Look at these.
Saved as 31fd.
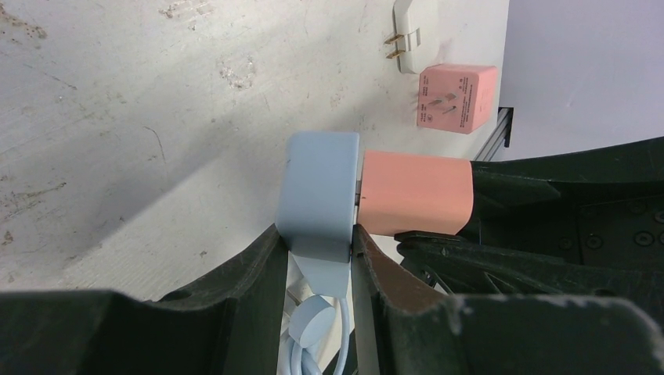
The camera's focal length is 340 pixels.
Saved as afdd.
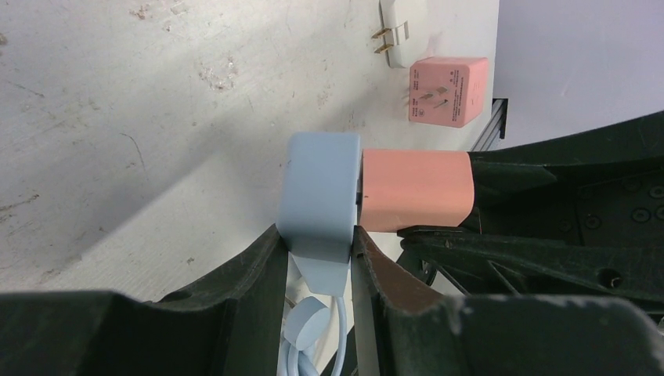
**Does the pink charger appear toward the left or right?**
right

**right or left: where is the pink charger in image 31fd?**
right

